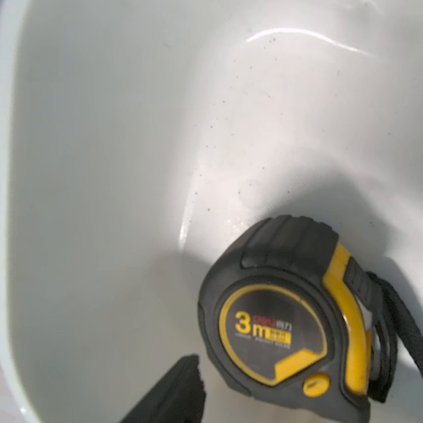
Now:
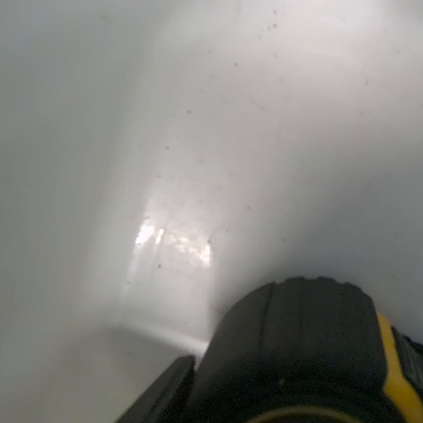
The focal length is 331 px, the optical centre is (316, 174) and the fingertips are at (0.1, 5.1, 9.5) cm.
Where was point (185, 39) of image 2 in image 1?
[217, 53]
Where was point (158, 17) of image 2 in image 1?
[199, 41]
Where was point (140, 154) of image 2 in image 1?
[195, 131]
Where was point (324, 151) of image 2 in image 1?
[312, 124]
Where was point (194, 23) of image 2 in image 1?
[222, 42]
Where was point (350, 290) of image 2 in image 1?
[320, 225]
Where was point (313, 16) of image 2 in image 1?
[297, 32]
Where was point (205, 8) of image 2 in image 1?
[228, 32]
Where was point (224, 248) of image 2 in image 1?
[248, 197]
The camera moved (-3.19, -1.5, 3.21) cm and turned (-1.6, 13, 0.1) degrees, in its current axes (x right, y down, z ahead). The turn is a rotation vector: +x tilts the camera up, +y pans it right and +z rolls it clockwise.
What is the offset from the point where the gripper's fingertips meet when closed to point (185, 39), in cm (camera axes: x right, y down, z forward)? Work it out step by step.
In image 1: (217, 53)
Lens distortion: small
With the camera's turn undone = (217, 53) rotated by (1.6, -13, -0.1) degrees = (126, 29)
Parallax in x = 126 − 185 = -59 px
Pixels from centre = 126 − 316 = -190 px
Depth = (focal length × move right − pixels from centre × move ahead) / parallax = (331 × (-3.19) − (-190) × 3.21) / (-59) = (-1055.89 − (-609.9)) / (-59) = -445.99 / (-59) = 7.6 cm
Right of the camera ≈ -3.0 cm
Down from the camera ≈ -2.9 cm
From the fingertips = (right, down, depth) − fingertips = (-3.0, -2.9, 7.6) − (0.1, 5.1, 9.5) = (-3.1, -8.0, -1.9) cm
Would the fingertips close on that exact spot? no
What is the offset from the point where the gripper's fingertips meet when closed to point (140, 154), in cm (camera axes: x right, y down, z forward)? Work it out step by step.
In image 1: (195, 131)
Lens distortion: small
With the camera's turn undone = (195, 131) rotated by (1.6, -13, -0.1) degrees = (99, 116)
Parallax in x = 99 − 140 = -41 px
Pixels from centre = 99 − 316 = -217 px
Depth = (focal length × move right − pixels from centre × move ahead) / parallax = (331 × (-3.19) − (-217) × 3.21) / (-41) = (-1055.89 − (-696.57)) / (-41) = -359.32 / (-41) = 8.8 cm
Right of the camera = (x − centre x) × depth / focal length = (140 − 316) × 8.8 / 331 = -4.7 cm
Down from the camera = (y − centre y) × depth / focal length = (154 − 174) × 8.8 / 331 = -0.5 cm
From the fingertips = (right, down, depth) − fingertips = (-4.7, -0.5, 8.8) − (0.1, 5.1, 9.5) = (-4.8, -5.6, -0.7) cm
Would the fingertips close on that exact spot? no
